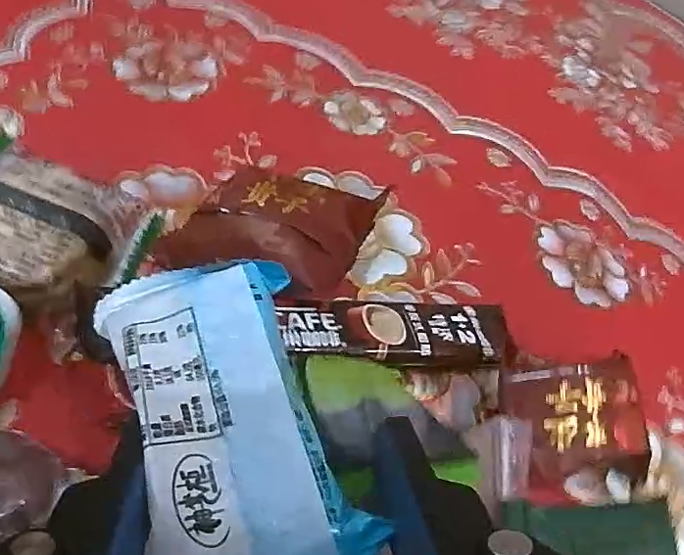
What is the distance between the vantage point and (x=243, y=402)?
10.9cm

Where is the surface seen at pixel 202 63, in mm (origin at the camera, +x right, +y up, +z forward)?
(-61, 97, 254)

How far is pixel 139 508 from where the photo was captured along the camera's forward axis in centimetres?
9.2

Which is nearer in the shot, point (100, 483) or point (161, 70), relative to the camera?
point (100, 483)

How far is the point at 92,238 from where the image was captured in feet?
0.55

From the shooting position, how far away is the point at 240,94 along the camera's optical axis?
0.25 meters

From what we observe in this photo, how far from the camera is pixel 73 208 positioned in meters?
0.17

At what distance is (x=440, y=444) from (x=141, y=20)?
240 mm

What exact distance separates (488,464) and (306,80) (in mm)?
186

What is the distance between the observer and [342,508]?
99 mm

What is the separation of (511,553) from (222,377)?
0.06 meters

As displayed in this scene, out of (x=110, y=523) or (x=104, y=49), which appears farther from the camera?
(x=104, y=49)

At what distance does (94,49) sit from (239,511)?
8.98 inches

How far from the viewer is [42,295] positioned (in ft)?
0.51

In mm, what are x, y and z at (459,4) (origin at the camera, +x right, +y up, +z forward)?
(76, 166, 339)

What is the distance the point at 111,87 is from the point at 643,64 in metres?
0.35

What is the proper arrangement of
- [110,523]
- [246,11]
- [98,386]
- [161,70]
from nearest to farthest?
[110,523] < [98,386] < [161,70] < [246,11]

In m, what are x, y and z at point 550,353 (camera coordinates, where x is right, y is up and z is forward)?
(0.078, -0.028, 0.215)

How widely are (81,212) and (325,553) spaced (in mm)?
125

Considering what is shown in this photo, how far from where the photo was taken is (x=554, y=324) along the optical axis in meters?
0.22

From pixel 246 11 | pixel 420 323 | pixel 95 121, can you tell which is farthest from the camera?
pixel 246 11

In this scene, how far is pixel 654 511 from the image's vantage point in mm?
173

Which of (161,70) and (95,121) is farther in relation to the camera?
(161,70)
